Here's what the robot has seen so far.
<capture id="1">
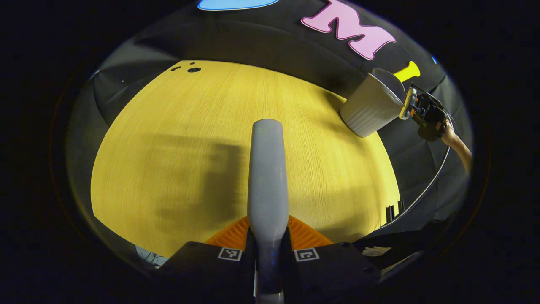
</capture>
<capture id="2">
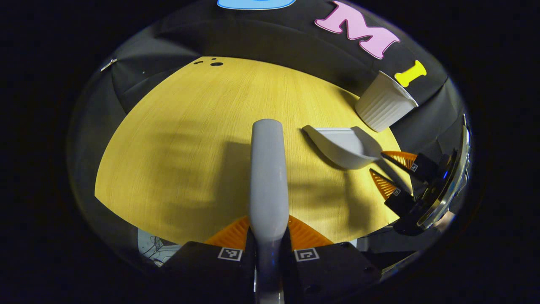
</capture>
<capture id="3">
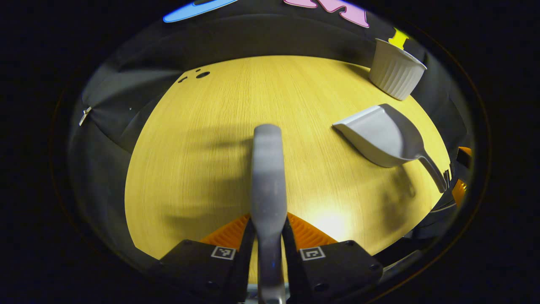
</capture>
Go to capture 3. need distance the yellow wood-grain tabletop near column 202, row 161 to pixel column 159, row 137 Going straight from the yellow wood-grain tabletop near column 202, row 161 to pixel column 159, row 137 covers 6.4 in.
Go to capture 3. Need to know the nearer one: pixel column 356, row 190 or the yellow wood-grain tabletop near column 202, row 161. Between pixel column 356, row 190 and the yellow wood-grain tabletop near column 202, row 161, the one more in the foreground is pixel column 356, row 190.
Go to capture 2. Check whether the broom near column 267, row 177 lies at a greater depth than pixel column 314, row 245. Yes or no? Yes
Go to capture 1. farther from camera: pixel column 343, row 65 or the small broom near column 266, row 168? Of pixel column 343, row 65 and the small broom near column 266, row 168, the camera is farther from pixel column 343, row 65.
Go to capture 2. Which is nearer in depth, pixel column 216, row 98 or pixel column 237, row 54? Of pixel column 216, row 98 and pixel column 237, row 54, nearest the camera position is pixel column 216, row 98.
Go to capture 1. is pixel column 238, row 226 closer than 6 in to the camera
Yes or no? Yes
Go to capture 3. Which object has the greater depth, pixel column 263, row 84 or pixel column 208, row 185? Between pixel column 263, row 84 and pixel column 208, row 185, the more distant from the lens is pixel column 263, row 84.
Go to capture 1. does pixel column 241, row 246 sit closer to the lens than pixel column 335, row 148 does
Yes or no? Yes
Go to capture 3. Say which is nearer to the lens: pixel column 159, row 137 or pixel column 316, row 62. Of pixel column 159, row 137 and pixel column 316, row 62, the shallower in depth is pixel column 159, row 137.
